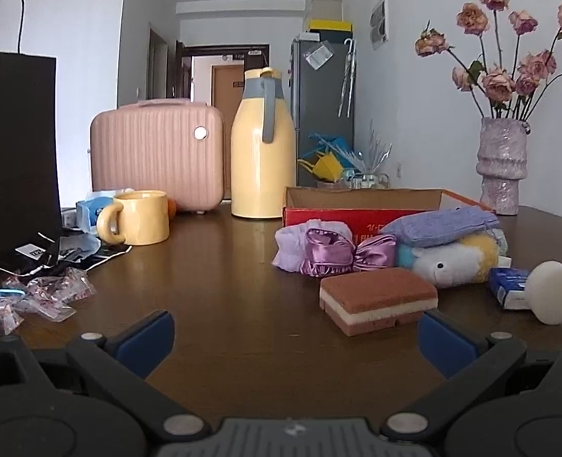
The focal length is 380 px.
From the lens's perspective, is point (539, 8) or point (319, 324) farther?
point (539, 8)

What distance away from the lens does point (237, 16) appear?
436.7 centimetres

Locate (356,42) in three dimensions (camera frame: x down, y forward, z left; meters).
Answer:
(-1.592, 2.961, -0.637)

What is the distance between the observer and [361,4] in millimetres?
2740

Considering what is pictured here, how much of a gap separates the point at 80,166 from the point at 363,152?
228.6cm

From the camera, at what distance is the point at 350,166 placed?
2.745 meters

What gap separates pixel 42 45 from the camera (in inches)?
97.80

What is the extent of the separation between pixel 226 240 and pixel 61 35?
3.002 metres

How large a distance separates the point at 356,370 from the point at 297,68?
3.220 m

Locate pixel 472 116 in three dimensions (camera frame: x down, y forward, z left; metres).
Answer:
(-0.433, 1.303, -0.737)

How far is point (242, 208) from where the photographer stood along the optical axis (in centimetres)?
77.4

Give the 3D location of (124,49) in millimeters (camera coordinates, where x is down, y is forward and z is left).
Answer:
(-1446, 2698, 1291)

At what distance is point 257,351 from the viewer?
29.8 cm

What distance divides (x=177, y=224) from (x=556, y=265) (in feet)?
2.048

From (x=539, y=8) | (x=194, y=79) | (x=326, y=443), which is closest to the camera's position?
(x=326, y=443)

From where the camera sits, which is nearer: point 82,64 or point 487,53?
point 487,53

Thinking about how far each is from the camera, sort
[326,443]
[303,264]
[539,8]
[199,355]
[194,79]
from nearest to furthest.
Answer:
[326,443], [199,355], [303,264], [539,8], [194,79]

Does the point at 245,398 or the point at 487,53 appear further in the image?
the point at 487,53

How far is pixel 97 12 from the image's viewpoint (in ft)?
8.069

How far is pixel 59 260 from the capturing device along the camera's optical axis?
432 mm

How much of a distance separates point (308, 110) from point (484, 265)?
9.900 feet

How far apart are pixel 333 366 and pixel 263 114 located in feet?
1.722

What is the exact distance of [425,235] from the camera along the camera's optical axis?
0.402 metres
